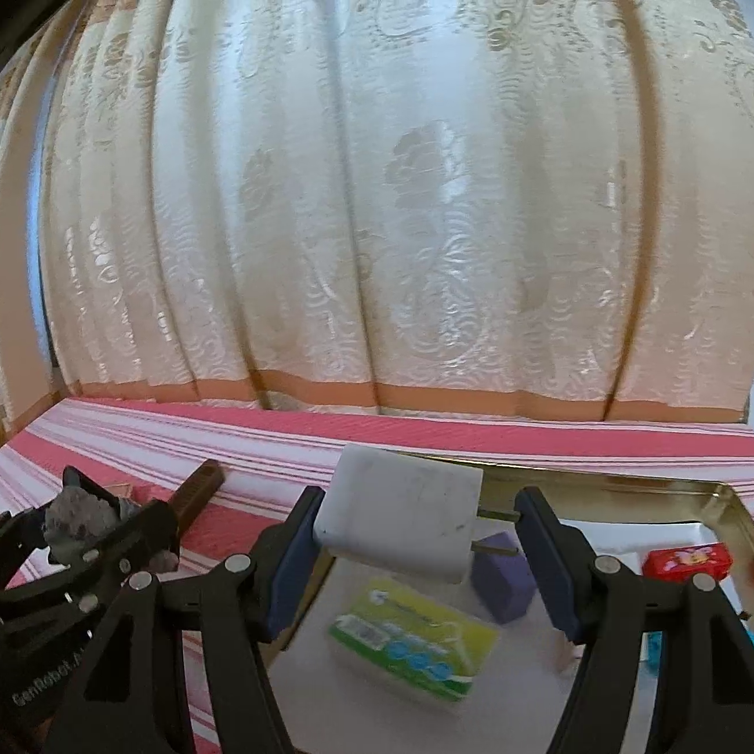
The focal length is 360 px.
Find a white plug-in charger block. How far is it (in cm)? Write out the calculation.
Pixel: (401, 525)
Opposite edges: (324, 498), (474, 528)
Size in the image = sqrt((474 - 324)^2 + (528 - 498)^2) = 153 px
Actual size: about 4.5 cm
Depth = focal length * actual size / size in the image = 360 * 4.5 / 153 = 10.6 cm
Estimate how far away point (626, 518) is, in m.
0.23
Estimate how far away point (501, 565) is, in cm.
16.5
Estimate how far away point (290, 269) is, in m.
0.33
